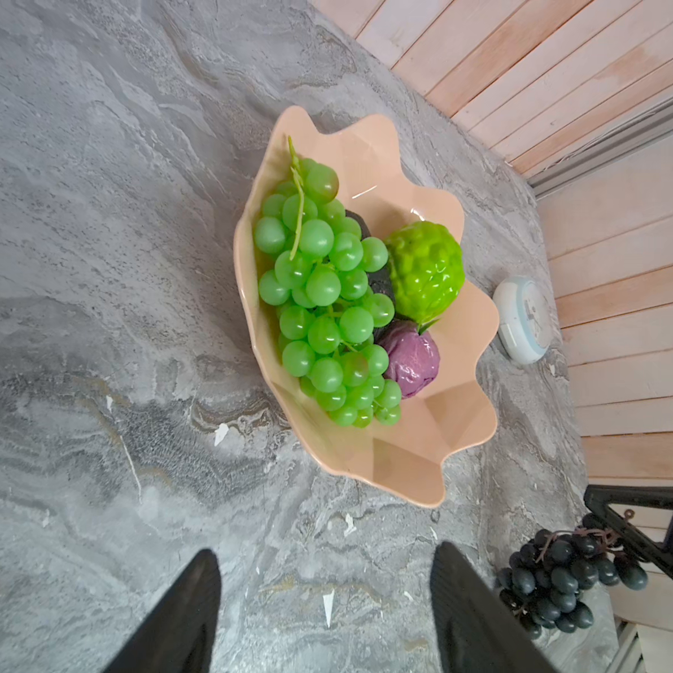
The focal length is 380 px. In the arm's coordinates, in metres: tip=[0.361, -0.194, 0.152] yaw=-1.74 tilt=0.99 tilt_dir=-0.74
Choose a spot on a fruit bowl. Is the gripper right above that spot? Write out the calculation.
Fruit bowl: pixel (394, 457)
Going straight down, the gripper lands at: (158, 520)
Offset right in the picture ≈ 0.135 m
Offset up in the picture ≈ 0.031 m
Picture right, in the arm's axes = (cos(yaw), sin(yaw)) = (cos(-1.74), sin(-1.74)) = (-0.168, -0.986)
Picture up, in the arm's axes = (-sin(yaw), cos(yaw)) = (0.986, -0.168)
Move = offset right × picture right + offset up × picture up = 0.135 × (-0.168, -0.986) + 0.031 × (0.986, -0.168) = (0.008, -0.138) m
Target = tip + move = (0.361, -0.194) + (0.008, -0.138) = (0.369, -0.332) m
Length of the move = √(0.008² + (-0.138)²) = 0.138 m
Lined up (within 0.02 m)? 0.138 ≥ 0.02, so no
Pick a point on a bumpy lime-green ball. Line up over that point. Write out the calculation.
Bumpy lime-green ball: pixel (424, 250)
Going straight down, the gripper lands at: (158, 520)
Offset right in the picture ≈ 0.128 m
Offset up in the picture ≈ 0.156 m
Picture right, in the arm's axes = (cos(yaw), sin(yaw)) = (cos(-1.74), sin(-1.74)) = (-0.168, -0.986)
Picture up, in the arm's axes = (-sin(yaw), cos(yaw)) = (0.986, -0.168)
Move = offset right × picture right + offset up × picture up = 0.128 × (-0.168, -0.986) + 0.156 × (0.986, -0.168) = (0.132, -0.152) m
Target = tip + move = (0.361, -0.194) + (0.132, -0.152) = (0.493, -0.346) m
Length of the move = √(0.132² + (-0.152)²) = 0.201 m
Already lined up (within 0.02 m)? 0.201 ≥ 0.02, so no
